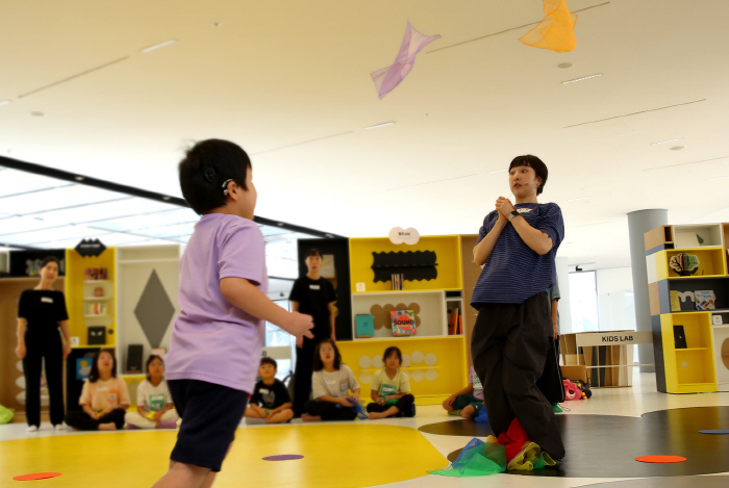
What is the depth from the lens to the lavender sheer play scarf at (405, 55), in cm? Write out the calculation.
Opposite edges: (436, 34), (380, 99)
True span across the line of sight ≈ 31.5 cm
Apparent span = sqrt((436 - 380)^2 + (99 - 34)^2) = 86 px
Focal length ≈ 650 px
Depth = focal length * true span / apparent span = 650 * 31.5 / 86 = 238.1 cm
